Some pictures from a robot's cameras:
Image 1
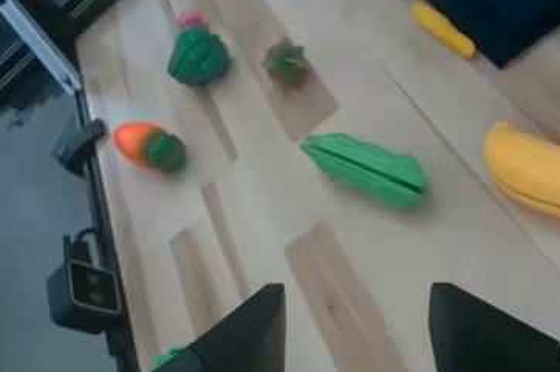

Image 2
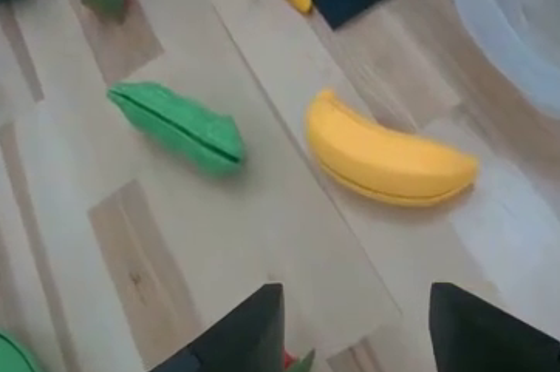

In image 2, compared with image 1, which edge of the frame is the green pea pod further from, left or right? Right.
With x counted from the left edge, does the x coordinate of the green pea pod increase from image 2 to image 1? Yes.
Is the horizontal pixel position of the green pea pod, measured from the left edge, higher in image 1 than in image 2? Yes.
